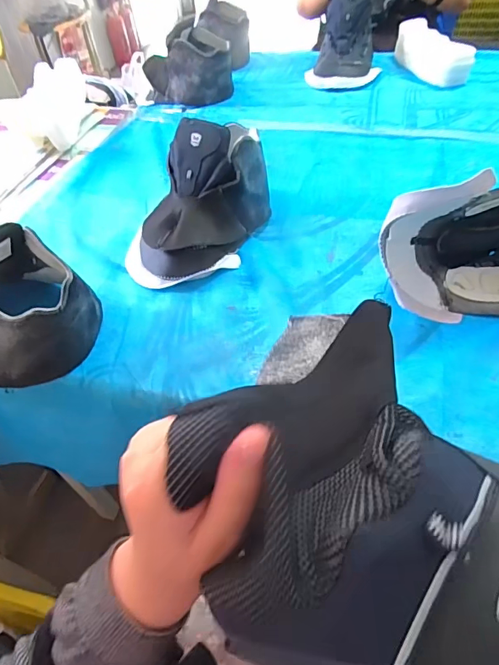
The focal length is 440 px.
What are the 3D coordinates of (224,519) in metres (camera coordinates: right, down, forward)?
(-0.011, 0.082, 0.193)

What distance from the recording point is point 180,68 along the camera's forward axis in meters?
1.085

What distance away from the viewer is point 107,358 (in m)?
0.595

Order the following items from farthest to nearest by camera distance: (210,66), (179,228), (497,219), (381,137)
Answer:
(210,66) → (381,137) → (179,228) → (497,219)

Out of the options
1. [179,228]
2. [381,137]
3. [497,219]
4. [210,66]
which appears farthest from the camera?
[210,66]

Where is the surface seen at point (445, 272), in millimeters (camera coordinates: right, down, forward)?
(268, -83, 604)

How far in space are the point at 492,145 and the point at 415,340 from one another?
0.528 metres

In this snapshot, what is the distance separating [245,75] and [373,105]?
1.379 feet

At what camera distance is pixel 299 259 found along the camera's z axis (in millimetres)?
692

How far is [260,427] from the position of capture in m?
0.183

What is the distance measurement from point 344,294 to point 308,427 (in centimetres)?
44.0

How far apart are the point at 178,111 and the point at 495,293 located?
88.9cm

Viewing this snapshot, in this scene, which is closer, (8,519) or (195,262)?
(195,262)

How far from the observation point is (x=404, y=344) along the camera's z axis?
22.35 inches

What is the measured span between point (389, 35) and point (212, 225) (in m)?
1.324

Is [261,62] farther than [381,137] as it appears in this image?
Yes

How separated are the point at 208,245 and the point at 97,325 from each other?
0.203 m

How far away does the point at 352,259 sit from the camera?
691 mm

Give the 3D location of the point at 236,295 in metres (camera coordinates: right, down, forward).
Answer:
(-0.019, -0.054, 0.646)

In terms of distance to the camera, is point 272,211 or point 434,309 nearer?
point 434,309

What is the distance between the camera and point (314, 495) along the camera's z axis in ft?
0.651

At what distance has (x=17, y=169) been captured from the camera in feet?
3.193

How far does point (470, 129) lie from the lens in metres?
0.931
